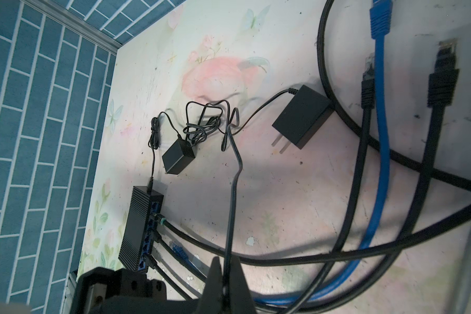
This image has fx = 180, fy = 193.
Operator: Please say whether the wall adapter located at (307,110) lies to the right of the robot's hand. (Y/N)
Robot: Y.
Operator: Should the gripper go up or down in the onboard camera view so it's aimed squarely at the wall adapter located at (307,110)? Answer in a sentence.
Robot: For the fingers to point right at the wall adapter located at (307,110), the wrist-cam view says move up.
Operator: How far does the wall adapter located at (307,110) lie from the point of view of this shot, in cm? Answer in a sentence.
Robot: The distance from the camera to the wall adapter located at (307,110) is 17.2 centimetres.
